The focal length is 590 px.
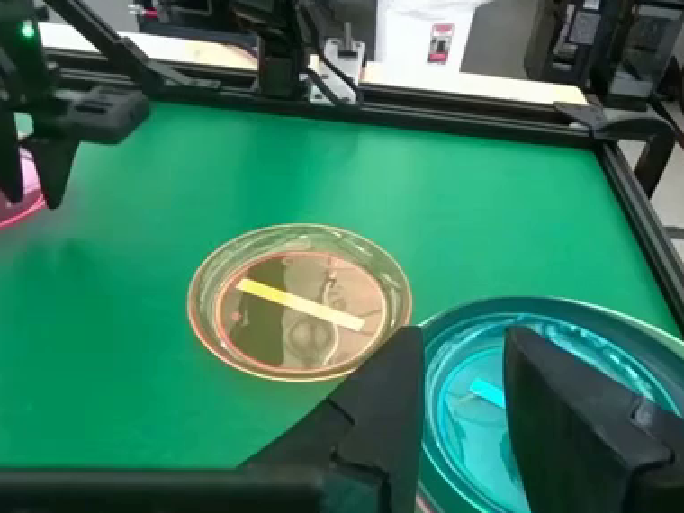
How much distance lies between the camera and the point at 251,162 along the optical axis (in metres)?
0.57

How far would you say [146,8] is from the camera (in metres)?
2.64

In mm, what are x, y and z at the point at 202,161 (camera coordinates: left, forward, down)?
(129, 566, -90)

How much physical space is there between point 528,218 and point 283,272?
0.23 meters

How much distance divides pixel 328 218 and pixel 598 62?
261.4 centimetres

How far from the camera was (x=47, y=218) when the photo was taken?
490 millimetres

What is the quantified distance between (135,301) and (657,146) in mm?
568

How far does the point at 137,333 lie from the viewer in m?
0.40

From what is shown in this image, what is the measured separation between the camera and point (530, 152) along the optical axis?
623 millimetres

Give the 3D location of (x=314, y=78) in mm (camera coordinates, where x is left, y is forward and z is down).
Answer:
(29, 645, -195)

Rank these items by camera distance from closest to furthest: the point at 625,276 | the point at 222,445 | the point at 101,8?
the point at 222,445, the point at 625,276, the point at 101,8

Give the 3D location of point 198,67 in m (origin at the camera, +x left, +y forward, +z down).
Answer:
(0.160, 0.683, -0.215)

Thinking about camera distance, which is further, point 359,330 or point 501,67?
point 501,67

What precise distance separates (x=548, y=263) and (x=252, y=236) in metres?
0.24

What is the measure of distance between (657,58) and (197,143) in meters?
2.74

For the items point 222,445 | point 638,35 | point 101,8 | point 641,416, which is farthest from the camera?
point 101,8

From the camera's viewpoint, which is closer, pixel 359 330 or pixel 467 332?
pixel 467 332

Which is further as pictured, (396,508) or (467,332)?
(467,332)

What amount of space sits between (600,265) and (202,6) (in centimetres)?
250.8

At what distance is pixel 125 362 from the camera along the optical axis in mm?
384

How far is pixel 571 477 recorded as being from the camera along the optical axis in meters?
0.07

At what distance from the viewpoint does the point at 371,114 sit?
640 millimetres

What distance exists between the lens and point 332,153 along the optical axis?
0.59m
